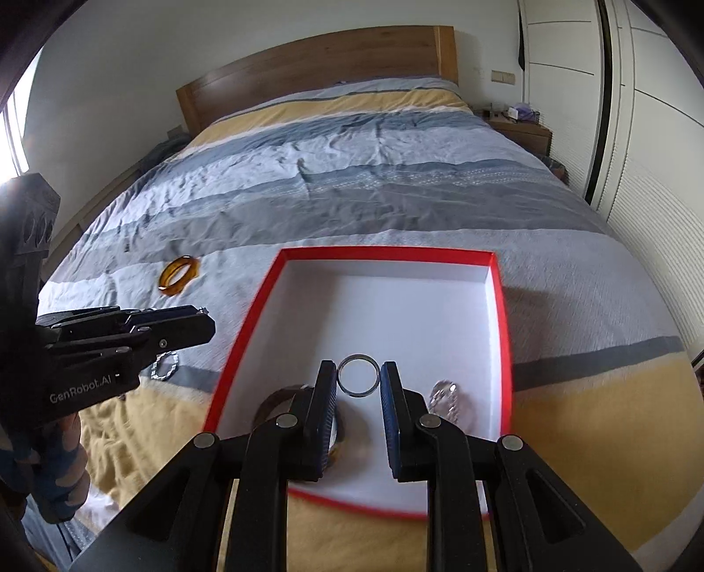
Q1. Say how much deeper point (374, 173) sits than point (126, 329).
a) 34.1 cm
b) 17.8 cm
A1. a

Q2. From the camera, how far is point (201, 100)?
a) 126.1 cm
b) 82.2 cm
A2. a

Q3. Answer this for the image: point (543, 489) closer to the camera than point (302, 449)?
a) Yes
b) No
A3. a

